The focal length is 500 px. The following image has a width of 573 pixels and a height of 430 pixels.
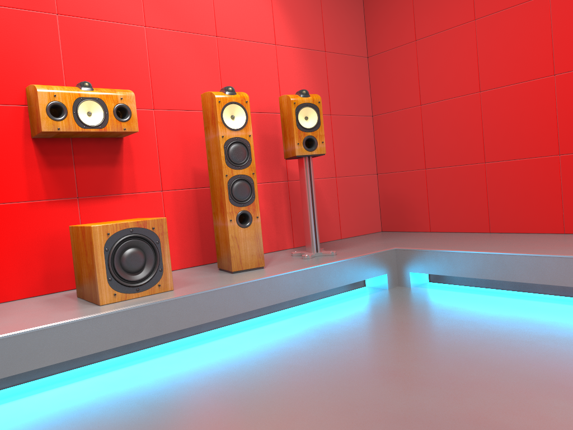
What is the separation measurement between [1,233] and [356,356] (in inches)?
73.3

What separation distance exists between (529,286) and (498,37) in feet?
5.59

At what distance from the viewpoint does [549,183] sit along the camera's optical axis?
319cm

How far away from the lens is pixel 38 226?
8.60ft

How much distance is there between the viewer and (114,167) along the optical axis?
9.44 ft

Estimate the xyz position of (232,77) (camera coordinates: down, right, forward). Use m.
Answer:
(-0.94, -0.37, 3.39)

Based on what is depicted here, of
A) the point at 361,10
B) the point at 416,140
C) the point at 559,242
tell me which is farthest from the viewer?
the point at 361,10

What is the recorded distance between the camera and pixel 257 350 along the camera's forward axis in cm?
218

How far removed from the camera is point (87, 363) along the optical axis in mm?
2196

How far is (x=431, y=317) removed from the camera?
245 cm

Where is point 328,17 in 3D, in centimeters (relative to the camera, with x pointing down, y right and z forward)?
(-158, 33, 396)

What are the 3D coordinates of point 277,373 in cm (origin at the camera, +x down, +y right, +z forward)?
(60, -3, 188)

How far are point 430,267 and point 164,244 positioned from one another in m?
1.60

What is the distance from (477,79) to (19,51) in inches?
114

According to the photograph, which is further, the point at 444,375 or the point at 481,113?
the point at 481,113

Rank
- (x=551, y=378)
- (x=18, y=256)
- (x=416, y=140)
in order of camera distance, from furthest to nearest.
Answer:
1. (x=416, y=140)
2. (x=18, y=256)
3. (x=551, y=378)

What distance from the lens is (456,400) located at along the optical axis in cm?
152

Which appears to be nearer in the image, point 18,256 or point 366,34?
point 18,256

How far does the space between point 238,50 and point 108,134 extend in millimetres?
1177

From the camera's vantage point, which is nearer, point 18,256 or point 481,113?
point 18,256

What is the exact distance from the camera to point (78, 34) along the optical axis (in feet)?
9.07

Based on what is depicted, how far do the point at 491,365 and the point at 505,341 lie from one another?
0.29 m

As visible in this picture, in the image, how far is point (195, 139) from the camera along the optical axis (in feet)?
10.5
